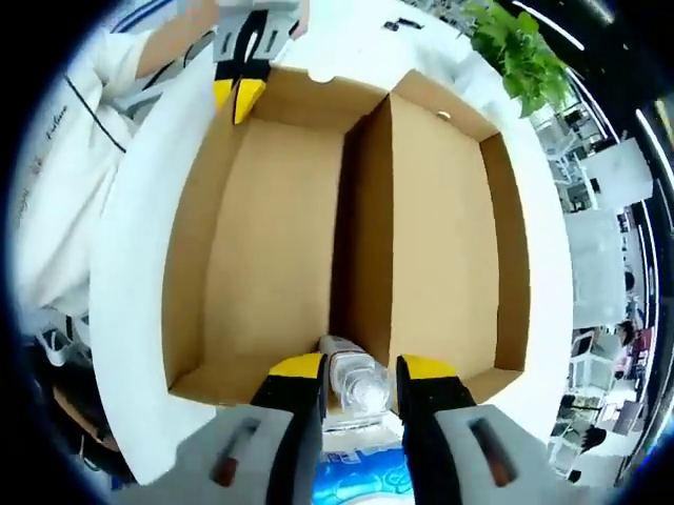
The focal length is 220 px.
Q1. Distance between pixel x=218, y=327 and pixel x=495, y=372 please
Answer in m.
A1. approximately 0.282 m

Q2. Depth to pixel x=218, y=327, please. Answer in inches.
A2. approximately 7.0 in

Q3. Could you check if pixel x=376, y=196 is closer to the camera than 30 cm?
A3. yes

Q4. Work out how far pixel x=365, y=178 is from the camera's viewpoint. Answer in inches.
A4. approximately 8.5 in

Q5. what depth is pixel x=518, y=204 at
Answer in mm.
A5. approximately 199 mm

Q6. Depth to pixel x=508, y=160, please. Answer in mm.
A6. approximately 208 mm

